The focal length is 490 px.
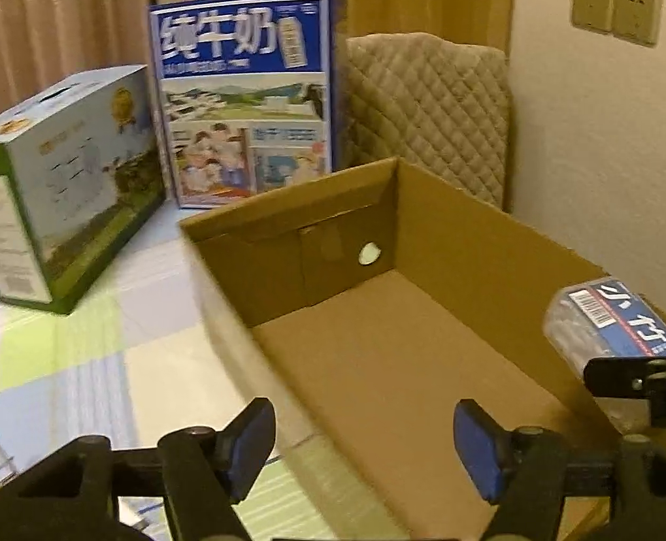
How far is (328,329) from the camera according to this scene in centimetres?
44.3

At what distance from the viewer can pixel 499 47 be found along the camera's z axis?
0.812 metres

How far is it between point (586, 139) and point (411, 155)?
319mm

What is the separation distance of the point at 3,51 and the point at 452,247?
1295 millimetres

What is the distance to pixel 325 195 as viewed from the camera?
415 millimetres

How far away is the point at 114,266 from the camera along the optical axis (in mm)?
546

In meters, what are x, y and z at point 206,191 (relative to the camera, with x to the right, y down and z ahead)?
(-0.167, -0.104, 0.625)

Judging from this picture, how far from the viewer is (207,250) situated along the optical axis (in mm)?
381

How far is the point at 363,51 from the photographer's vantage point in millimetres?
654

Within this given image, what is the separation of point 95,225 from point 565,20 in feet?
2.583

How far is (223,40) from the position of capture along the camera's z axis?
0.504m

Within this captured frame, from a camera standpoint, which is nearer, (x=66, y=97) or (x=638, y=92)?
(x=66, y=97)

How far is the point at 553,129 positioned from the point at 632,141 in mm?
168

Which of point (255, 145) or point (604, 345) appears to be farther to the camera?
point (255, 145)

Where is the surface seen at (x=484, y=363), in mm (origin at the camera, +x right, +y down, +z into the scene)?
(129, 80, 400)

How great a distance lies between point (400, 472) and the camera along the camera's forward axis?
12.61 inches

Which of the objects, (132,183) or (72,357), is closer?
(72,357)

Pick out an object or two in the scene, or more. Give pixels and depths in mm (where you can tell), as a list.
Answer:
- blue milk carton (248, 95): 539 mm
- open brown cardboard box (223, 292)
- green-and-white milk case (51, 187): 429 mm
- floss box (607, 324): 212 mm
